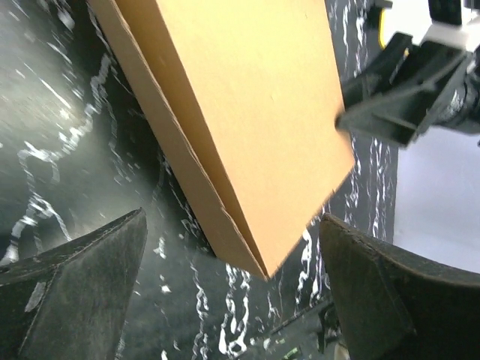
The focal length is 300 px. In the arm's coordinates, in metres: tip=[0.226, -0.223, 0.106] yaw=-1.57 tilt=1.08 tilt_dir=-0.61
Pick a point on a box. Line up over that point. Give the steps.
Box: pixel (234, 79)
Where the gripper would land: (139, 202)
Offset right in the picture ≈ 0.031 m
Offset up in the picture ≈ 0.082 m
Picture right, in the arm's axes = (cos(yaw), sin(yaw)) = (cos(-1.57), sin(-1.57)) = (0.001, -1.000)
Picture up, in the arm's axes = (-sin(yaw), cos(yaw)) = (1.000, 0.001)
Move = offset right × picture right + offset up × picture up = 0.031 × (0.001, -1.000) + 0.082 × (1.000, 0.001) = (0.082, -0.031) m
New position = tip + move = (0.226, -0.223) + (0.082, -0.031) = (0.308, -0.254) m
Length of the move = √(0.082² + (-0.031)²) = 0.088 m
Already lined up (within 0.02 m)? 0.088 ≥ 0.02, so no
